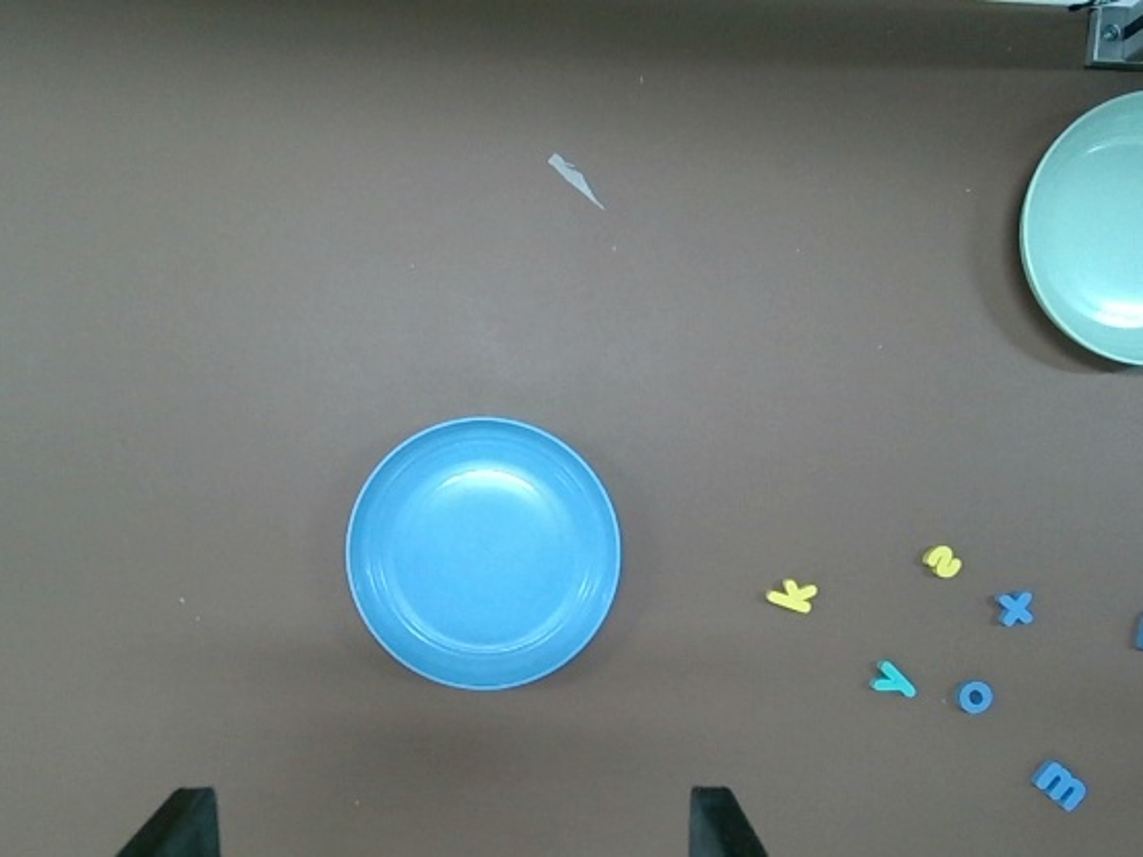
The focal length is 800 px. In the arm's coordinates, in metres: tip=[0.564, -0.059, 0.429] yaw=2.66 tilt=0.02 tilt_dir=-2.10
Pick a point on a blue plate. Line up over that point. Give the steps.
Blue plate: pixel (485, 530)
Where the gripper would land: (493, 546)
Error right in the image ~ -0.006 m
Error up in the image ~ 0.012 m
Image right, in the arm's axes = (cos(yaw), sin(yaw)) = (cos(2.66), sin(2.66)) = (-0.886, 0.463)
Image up, in the arm's axes = (-sin(yaw), cos(yaw)) = (-0.463, -0.886)
Move = error right * image right + error up * image up = -0.006 * (-0.886, 0.463) + 0.012 * (-0.463, -0.886) = (0.000, -0.013) m
Target = tip + move = (0.564, -0.059) + (0.000, -0.013) = (0.564, -0.072) m
Length of the move = sqrt(0.000**2 + (-0.013)**2) = 0.013 m
Lined up before moving (within 0.02 m)? 0.013 < 0.02, so yes
